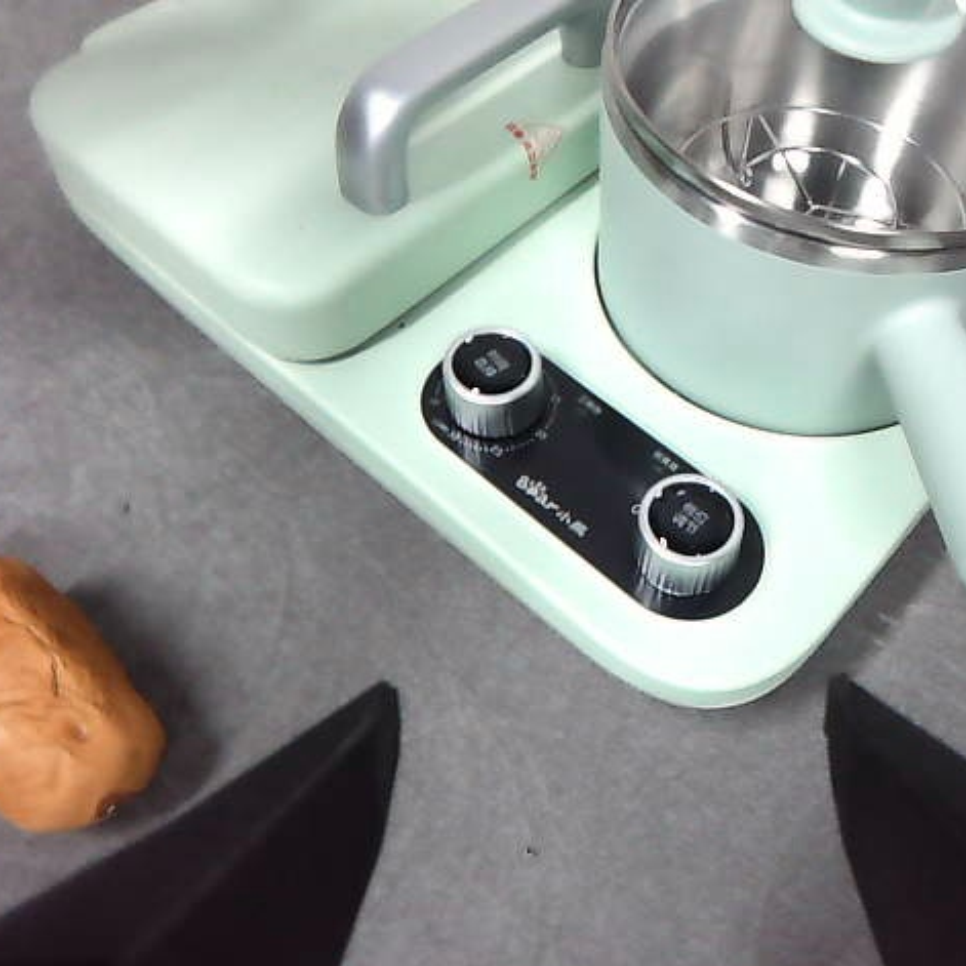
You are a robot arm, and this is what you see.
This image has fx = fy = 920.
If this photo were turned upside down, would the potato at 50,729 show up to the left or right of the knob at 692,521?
right

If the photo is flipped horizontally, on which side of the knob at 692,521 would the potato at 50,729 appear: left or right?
right

